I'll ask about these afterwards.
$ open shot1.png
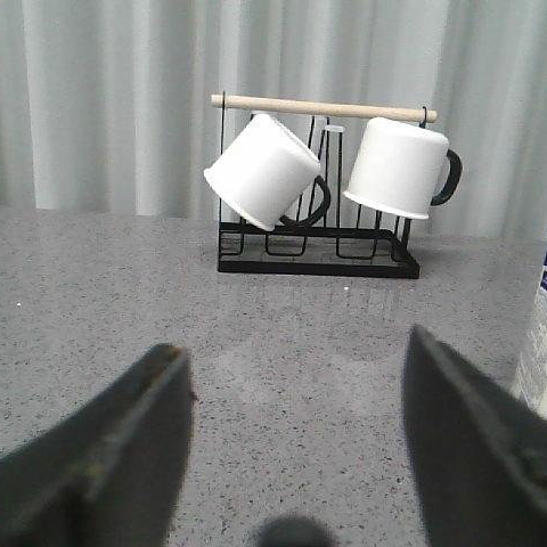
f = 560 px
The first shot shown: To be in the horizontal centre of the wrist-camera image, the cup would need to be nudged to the left.
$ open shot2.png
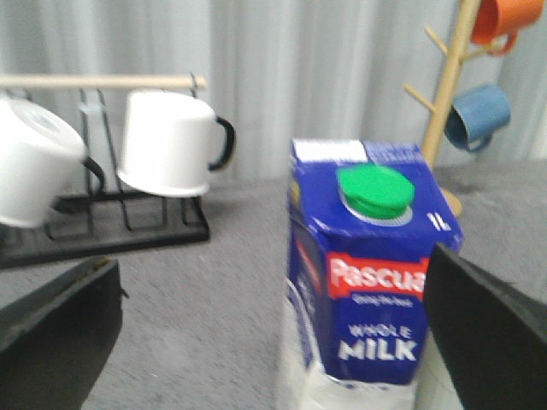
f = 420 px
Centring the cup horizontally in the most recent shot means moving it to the right.
